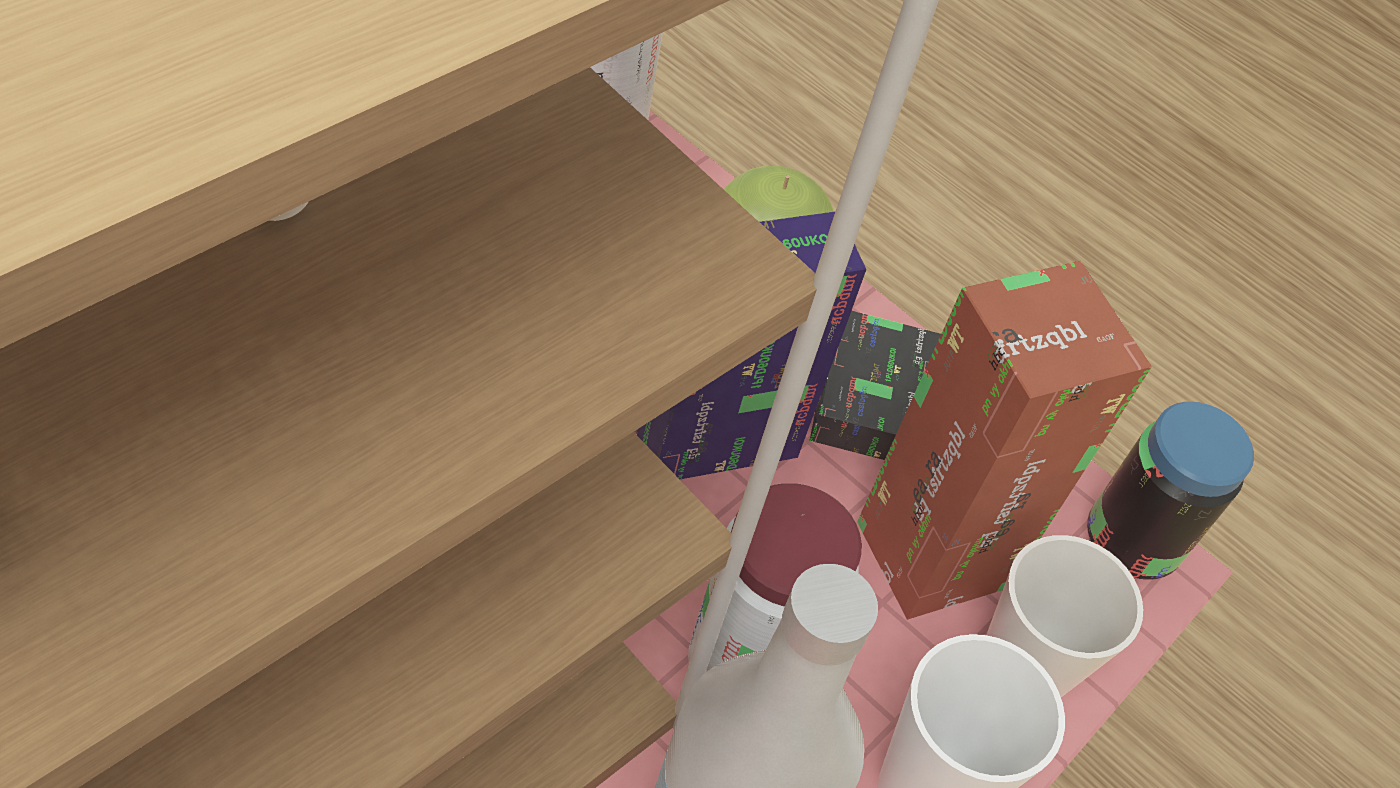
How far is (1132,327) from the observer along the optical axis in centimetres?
200.6

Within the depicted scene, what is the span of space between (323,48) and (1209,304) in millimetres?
1920

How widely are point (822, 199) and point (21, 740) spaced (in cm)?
65.6

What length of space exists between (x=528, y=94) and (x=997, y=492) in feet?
1.608

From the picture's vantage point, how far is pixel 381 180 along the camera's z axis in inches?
19.96

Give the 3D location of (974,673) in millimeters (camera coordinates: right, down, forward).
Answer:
(137, 140, 751)

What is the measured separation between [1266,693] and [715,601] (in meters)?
1.227

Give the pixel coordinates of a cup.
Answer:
(1068, 607)

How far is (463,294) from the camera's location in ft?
1.586

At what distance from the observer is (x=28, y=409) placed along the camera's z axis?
43.5cm

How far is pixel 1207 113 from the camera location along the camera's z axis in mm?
2290

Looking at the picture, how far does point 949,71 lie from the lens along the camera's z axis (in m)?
2.258

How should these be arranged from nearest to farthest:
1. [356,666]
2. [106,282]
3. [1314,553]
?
[106,282], [356,666], [1314,553]

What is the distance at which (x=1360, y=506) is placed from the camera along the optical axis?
6.183 feet

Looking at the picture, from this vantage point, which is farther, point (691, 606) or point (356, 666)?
point (691, 606)

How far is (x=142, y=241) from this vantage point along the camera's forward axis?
26.8cm

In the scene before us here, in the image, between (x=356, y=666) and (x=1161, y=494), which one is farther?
(x=1161, y=494)

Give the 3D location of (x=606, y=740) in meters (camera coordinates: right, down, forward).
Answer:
(-0.048, 0.177, 0.769)
